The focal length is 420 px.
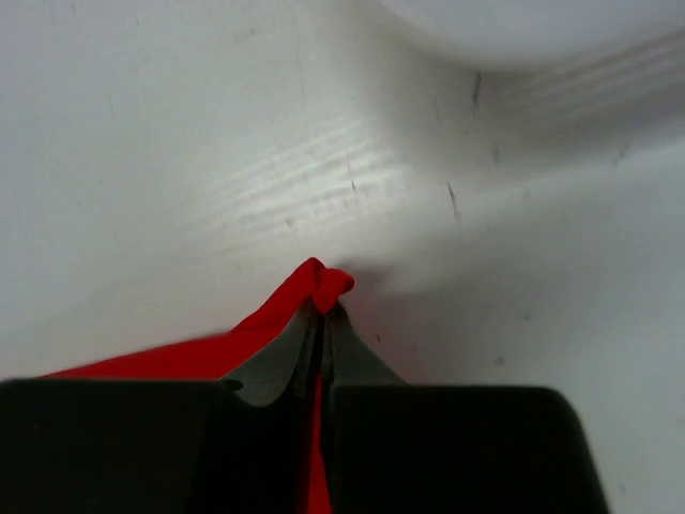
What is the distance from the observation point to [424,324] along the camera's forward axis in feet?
0.579

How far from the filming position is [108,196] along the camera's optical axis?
190mm

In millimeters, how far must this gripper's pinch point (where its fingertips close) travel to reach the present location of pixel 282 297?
37

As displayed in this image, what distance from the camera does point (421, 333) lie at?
0.581 ft

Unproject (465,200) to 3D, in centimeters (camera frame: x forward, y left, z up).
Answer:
(16.8, -4.9, 2.5)

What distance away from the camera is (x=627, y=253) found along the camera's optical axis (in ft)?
0.531

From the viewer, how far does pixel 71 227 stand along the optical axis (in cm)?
19.5

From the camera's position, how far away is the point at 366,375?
8.2cm

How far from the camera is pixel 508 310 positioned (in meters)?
0.171

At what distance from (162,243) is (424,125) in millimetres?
125

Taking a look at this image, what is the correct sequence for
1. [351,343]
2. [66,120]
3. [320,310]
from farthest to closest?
[66,120]
[320,310]
[351,343]

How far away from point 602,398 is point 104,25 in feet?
0.869

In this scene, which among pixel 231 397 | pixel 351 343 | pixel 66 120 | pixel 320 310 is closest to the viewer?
pixel 231 397

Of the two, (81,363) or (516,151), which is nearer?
(516,151)

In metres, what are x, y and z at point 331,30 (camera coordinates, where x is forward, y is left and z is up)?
(0.168, 0.005, 0.094)

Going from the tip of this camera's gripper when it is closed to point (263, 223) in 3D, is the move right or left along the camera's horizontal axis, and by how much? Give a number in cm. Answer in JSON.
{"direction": "left", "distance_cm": 2.8}

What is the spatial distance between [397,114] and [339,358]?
4.47 inches

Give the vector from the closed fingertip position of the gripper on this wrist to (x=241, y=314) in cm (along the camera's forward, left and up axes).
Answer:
(3.8, 3.9, -0.6)

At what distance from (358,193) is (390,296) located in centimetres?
4.5

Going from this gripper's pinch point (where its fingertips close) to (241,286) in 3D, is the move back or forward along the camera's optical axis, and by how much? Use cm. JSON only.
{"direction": "forward", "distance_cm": 3.6}

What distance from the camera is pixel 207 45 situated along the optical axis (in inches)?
6.94

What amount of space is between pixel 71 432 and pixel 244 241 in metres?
0.155

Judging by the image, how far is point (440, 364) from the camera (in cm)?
17.7

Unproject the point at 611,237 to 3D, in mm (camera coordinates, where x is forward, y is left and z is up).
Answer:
(162, -105, 10)

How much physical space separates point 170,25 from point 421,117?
0.114 metres

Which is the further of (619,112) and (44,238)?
(44,238)

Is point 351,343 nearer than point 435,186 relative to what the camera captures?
Yes
